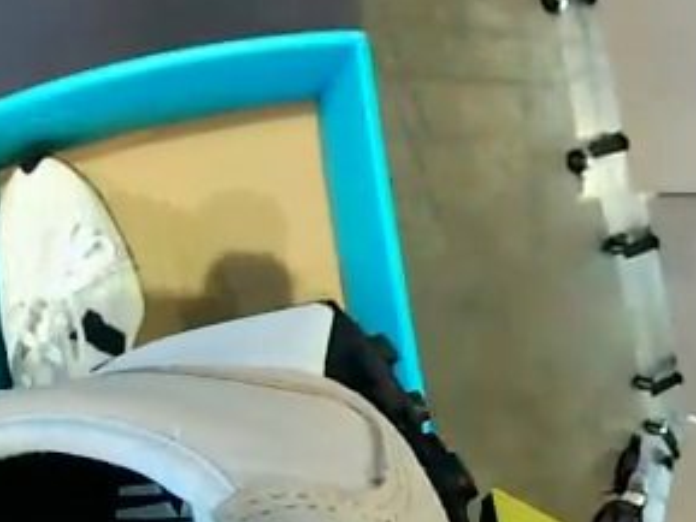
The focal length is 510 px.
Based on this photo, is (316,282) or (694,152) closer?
(316,282)

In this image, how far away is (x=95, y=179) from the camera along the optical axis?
1.223 feet

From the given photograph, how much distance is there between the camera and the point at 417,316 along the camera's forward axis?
128.7cm

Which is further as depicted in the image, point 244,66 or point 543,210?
point 543,210

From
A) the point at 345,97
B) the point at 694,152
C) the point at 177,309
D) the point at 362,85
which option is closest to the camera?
the point at 362,85

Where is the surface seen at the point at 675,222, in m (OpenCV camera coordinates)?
(0.916, -0.129, 1.220)

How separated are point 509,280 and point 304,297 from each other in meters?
1.042

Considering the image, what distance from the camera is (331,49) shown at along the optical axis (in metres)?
0.289

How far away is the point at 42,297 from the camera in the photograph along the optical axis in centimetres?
28.6

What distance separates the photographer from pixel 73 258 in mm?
304

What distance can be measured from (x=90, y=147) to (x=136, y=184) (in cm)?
5.2

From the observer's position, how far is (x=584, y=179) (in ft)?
4.523

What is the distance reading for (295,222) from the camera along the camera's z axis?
415 mm

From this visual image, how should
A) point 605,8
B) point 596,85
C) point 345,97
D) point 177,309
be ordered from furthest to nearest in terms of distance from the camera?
point 596,85, point 605,8, point 177,309, point 345,97

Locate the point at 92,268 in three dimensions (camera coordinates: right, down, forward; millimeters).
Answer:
(-173, 1, 312)

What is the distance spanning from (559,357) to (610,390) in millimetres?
276

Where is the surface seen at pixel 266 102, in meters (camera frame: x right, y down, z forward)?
(-0.068, -0.126, 0.389)

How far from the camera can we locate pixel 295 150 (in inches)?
16.12

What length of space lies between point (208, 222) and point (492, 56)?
1.143 metres

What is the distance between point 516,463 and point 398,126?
1053mm

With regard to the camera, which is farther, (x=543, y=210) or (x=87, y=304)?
(x=543, y=210)

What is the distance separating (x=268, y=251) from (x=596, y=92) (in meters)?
1.354

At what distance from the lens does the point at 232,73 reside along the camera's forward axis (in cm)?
30.1
